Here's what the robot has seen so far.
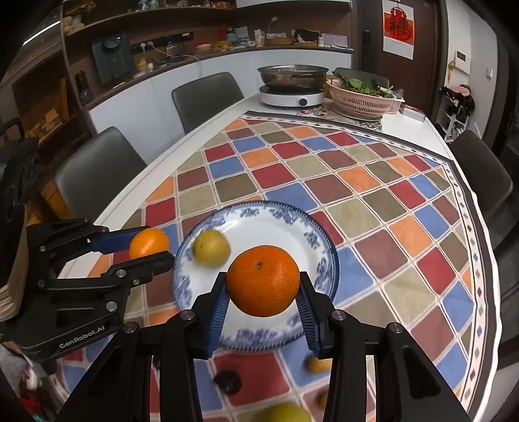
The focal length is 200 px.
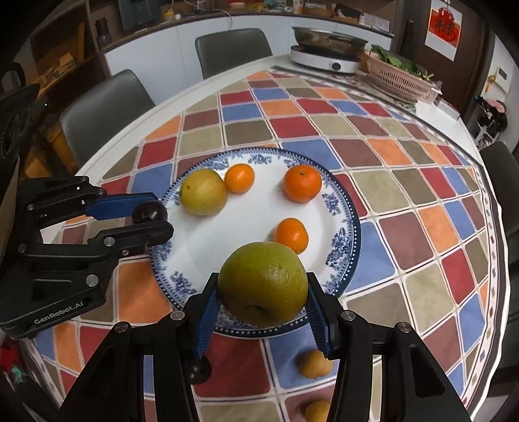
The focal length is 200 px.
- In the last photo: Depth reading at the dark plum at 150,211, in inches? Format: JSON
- {"result_in": 4.9}
